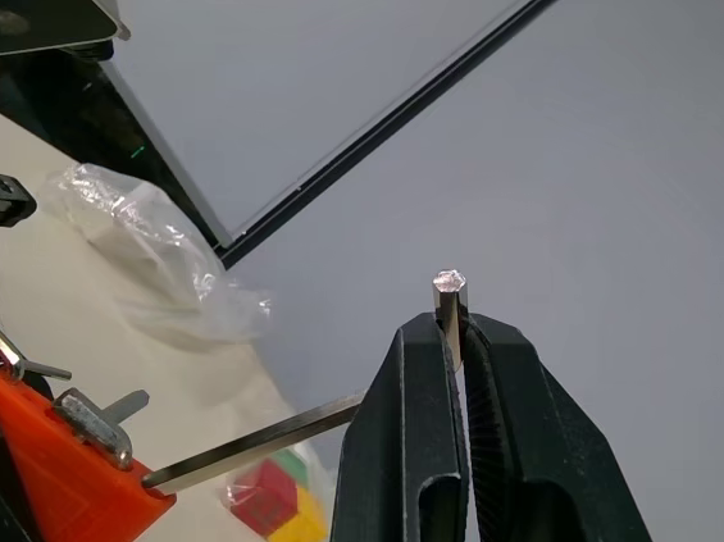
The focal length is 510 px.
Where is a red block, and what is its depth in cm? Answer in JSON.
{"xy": [264, 492], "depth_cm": 38.3}
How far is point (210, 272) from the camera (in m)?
0.503
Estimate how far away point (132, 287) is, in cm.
49.4
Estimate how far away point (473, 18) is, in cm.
81.1
